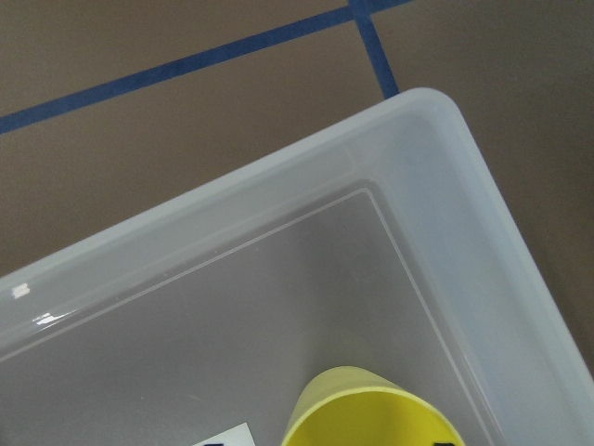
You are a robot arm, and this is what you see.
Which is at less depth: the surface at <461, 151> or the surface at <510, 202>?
It looks like the surface at <461, 151> is nearer.

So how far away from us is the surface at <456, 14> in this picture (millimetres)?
The camera is 270 millimetres from the surface at <456, 14>.

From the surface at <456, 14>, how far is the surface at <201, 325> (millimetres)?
Close to 245 millimetres.

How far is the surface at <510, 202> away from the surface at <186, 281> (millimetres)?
Somewhere around 197 millimetres.

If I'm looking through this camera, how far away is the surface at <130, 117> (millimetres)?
Its depth is about 256 millimetres.

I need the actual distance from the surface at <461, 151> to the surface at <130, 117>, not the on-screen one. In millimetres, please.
About 191 millimetres apart.

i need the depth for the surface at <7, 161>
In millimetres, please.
Close to 251 millimetres.

